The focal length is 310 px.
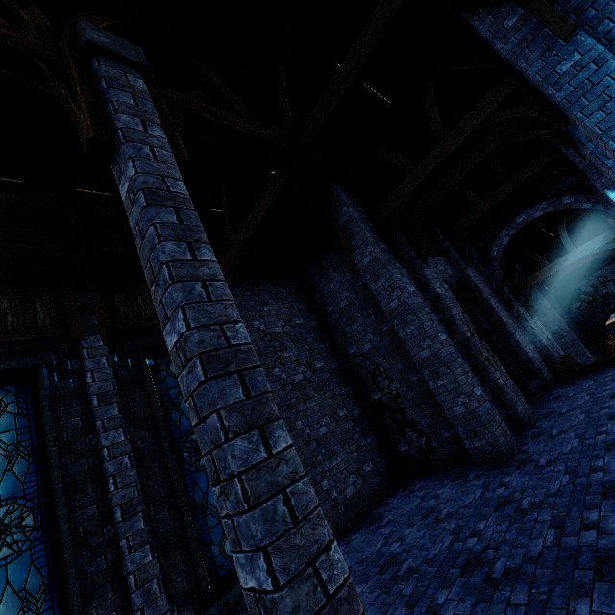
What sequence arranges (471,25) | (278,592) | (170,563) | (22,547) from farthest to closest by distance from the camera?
(471,25), (170,563), (22,547), (278,592)

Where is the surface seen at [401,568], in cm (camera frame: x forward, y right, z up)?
(470, 143, -398)

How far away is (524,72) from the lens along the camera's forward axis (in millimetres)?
5965

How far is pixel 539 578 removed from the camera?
3.30 meters

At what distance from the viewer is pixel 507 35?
5996 millimetres

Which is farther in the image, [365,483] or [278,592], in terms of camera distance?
[365,483]

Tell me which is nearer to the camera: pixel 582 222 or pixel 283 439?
pixel 283 439

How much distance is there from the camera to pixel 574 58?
536 centimetres

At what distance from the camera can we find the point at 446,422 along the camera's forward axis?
7.79m

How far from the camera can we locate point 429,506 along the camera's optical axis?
6.29 meters

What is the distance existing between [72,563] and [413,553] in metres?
5.18

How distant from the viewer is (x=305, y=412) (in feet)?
26.9

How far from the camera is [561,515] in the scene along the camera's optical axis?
4.09 m

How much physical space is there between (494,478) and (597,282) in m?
19.4

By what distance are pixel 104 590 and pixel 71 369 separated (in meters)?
3.64

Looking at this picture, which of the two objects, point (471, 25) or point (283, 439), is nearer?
point (283, 439)

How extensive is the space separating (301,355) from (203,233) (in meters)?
6.80

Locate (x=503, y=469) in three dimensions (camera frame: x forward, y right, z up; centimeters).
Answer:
(632, 402, -333)

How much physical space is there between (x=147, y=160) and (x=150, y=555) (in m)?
5.84

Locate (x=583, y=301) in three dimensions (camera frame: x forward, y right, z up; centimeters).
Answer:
(1920, 1725, 39)

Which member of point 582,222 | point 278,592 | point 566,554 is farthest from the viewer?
point 582,222

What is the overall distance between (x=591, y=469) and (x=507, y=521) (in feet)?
5.31

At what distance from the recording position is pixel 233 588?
5441 mm
